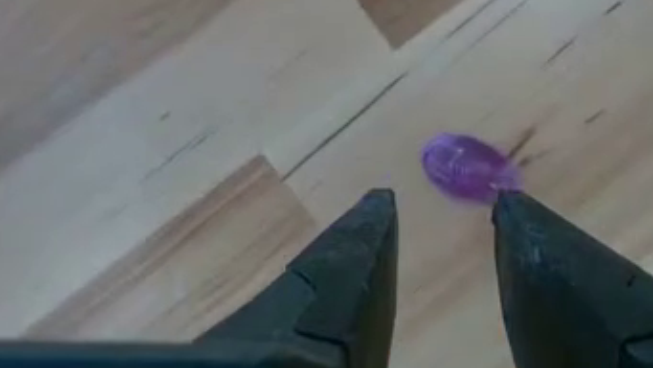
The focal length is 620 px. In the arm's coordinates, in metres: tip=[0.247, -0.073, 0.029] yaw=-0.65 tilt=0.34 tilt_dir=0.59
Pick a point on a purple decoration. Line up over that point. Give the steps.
Purple decoration: pixel (470, 169)
Going straight down, the gripper lands at: (417, 189)
Gap right in the image ≈ 0.013 m
Gap up in the image ≈ 0.005 m
Image right, in the arm's axes = (cos(yaw), sin(yaw)) = (cos(-0.65), sin(-0.65)) = (0.796, -0.605)
Image up, in the arm's axes = (-sin(yaw), cos(yaw)) = (0.605, 0.796)
Move = gap right × image right + gap up × image up = 0.013 × (0.796, -0.605) + 0.005 × (0.605, 0.796) = (0.013, -0.004) m
Target = tip + move = (0.247, -0.073) + (0.013, -0.004) = (0.260, -0.077) m
Length of the move = √(0.013² + (-0.004)²) = 0.014 m
Lined up already (within 0.02 m)? 0.014 < 0.02, so yes
